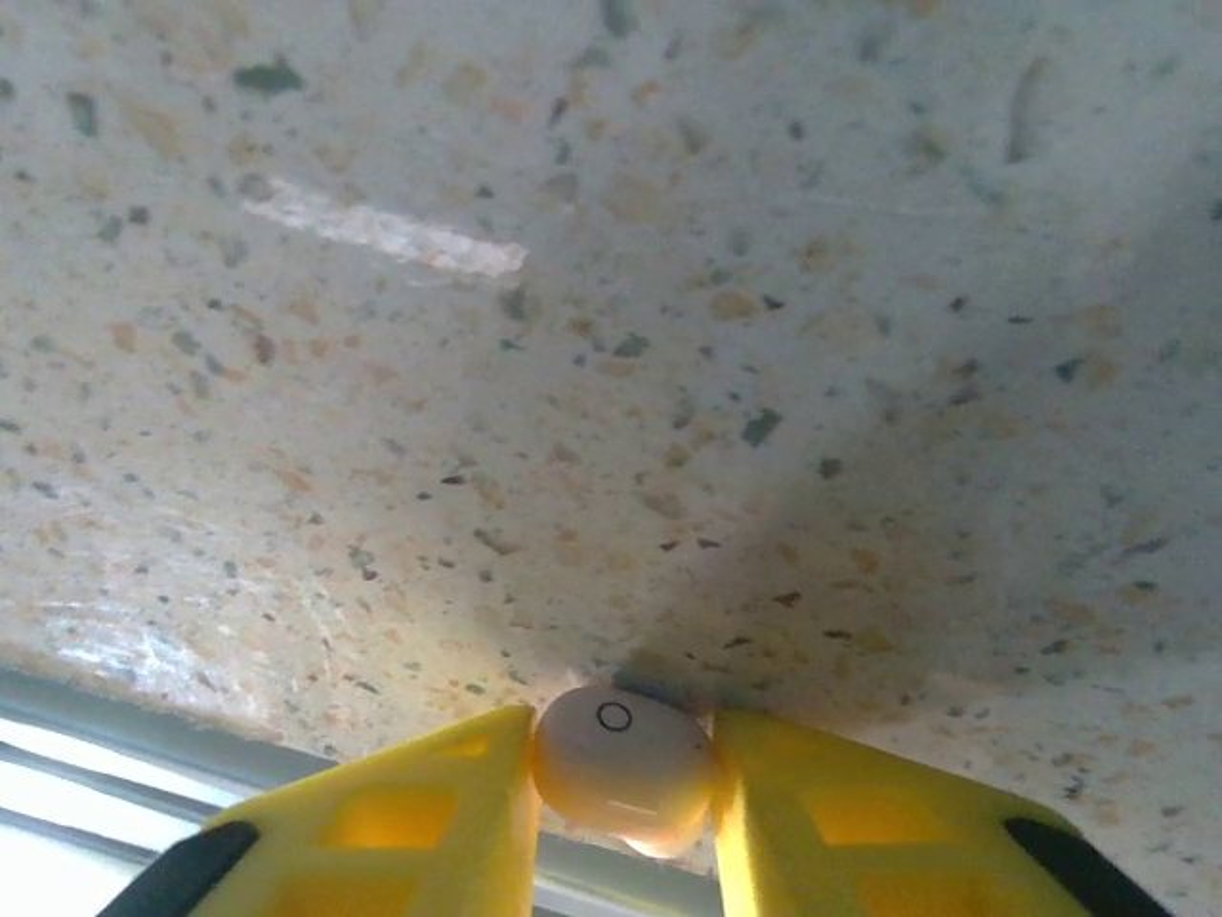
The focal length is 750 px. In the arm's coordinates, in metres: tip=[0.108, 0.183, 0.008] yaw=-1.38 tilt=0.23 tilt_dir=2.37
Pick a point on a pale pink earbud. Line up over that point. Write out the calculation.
Pale pink earbud: at (621, 767)
Where the gripper would land: (624, 743)
Gap right in the picture ≈ 0.001 m
Gap up in the picture ≈ 0.008 m (measured parallel to the ground, though from here the point appears below the landing spot)
Picture right, in the arm's axes = (cos(yaw), sin(yaw)) = (cos(-1.38), sin(-1.38)) = (0.190, -0.982)
Picture up, in the arm's axes = (-sin(yaw), cos(yaw)) = (0.982, 0.190)
Move = gap right × picture right + gap up × picture up = 0.001 × (0.190, -0.982) + 0.008 × (0.982, 0.190) = (0.008, 0.001) m
Target = tip + move = (0.108, 0.183) + (0.008, 0.001) = (0.116, 0.184) m
Length of the move = √(0.008² + 0.001²) = 0.008 m
Lined up already (within 0.02 m)? 0.008 < 0.02, so yes
